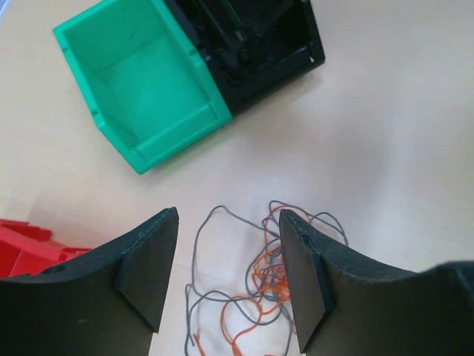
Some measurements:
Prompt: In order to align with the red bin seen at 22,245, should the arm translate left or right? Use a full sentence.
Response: Measured against the claw, the red bin seen at 22,245 lies left.

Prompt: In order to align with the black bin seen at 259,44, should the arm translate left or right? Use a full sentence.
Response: Measured against the claw, the black bin seen at 259,44 lies right.

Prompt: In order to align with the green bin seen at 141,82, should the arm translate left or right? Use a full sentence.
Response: Measured against the claw, the green bin seen at 141,82 lies left.

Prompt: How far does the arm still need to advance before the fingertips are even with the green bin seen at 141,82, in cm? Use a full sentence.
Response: The forward distance from the fingertips along the approach axis to the green bin seen at 141,82 is 25 cm.

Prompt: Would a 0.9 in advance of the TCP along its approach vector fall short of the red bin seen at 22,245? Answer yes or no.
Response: yes

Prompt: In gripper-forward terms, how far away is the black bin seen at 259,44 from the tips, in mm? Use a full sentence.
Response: Counting only the direction the gripper points, the black bin seen at 259,44 is ahead of the jaw tips by 256 mm.

